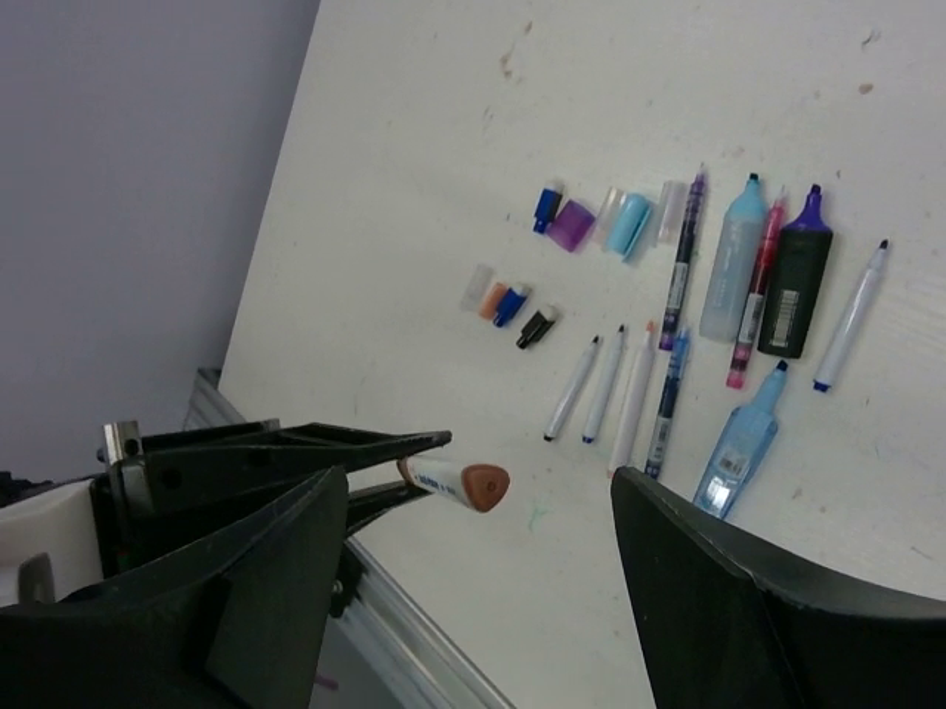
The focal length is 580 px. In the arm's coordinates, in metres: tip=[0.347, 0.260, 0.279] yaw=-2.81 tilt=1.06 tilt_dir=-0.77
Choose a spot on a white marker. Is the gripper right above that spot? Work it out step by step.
White marker: at (599, 405)
Spot straight below the gripper: (751, 397)
Offset right in the image ≈ -0.102 m
Offset up in the image ≈ -0.008 m
Image right, in the arm's axes = (cos(yaw), sin(yaw)) = (cos(-2.81), sin(-2.81)) = (-0.946, -0.326)
Image up, in the arm's axes = (-sin(yaw), cos(yaw)) = (0.326, -0.946)
Move = offset right × image right + offset up × image up = -0.102 × (-0.946, -0.326) + (-0.008) × (0.326, -0.946) = (0.094, 0.041) m
New position = tip + move = (0.347, 0.260) + (0.094, 0.041) = (0.441, 0.301) m
Distance to move = √(0.094² + 0.041²) = 0.103 m
Lined up (within 0.02 m)? 0.103 ≥ 0.02, so no
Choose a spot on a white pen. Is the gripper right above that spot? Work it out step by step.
White pen: at (859, 303)
Spot straight below the gripper: (751, 397)
Offset right in the image ≈ 0.057 m
Offset up in the image ≈ 0.054 m
Image right, in the arm's axes = (cos(yaw), sin(yaw)) = (cos(-2.81), sin(-2.81)) = (-0.946, -0.326)
Image up, in the arm's axes = (-sin(yaw), cos(yaw)) = (0.326, -0.946)
Move = offset right × image right + offset up × image up = 0.057 × (-0.946, -0.326) + 0.054 × (0.326, -0.946) = (-0.036, -0.070) m
New position = tip + move = (0.347, 0.260) + (-0.036, -0.070) = (0.311, 0.190) m
Distance to move = √((-0.036)² + (-0.070)²) = 0.079 m
Lined up (within 0.02 m)? 0.079 ≥ 0.02, so no
